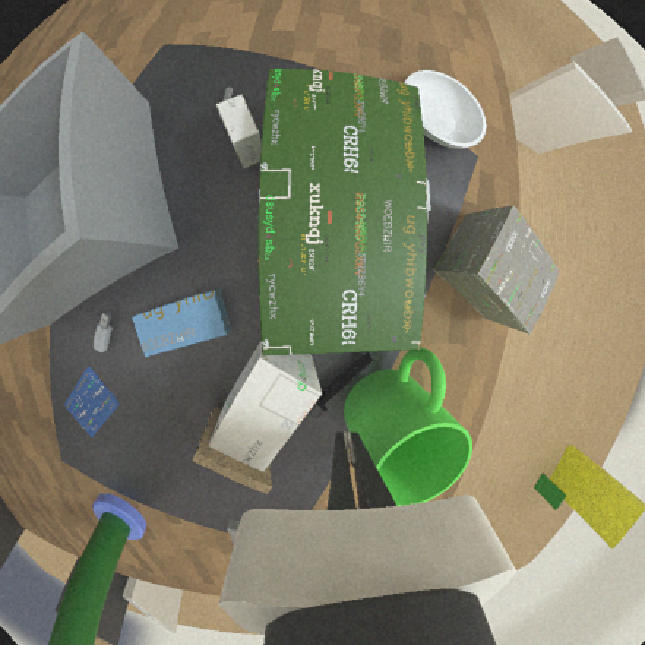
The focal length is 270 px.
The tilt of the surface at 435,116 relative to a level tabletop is 0 degrees.
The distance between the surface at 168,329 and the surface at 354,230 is 160 millimetres.
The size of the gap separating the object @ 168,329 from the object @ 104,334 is 35 millimetres.
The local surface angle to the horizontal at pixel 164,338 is 0 degrees.
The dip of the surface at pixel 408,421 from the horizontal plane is 90 degrees.
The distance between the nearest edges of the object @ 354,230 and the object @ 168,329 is 33 millimetres.
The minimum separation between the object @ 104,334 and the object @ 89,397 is 33 millimetres.
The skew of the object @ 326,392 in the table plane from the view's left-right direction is 41 degrees.
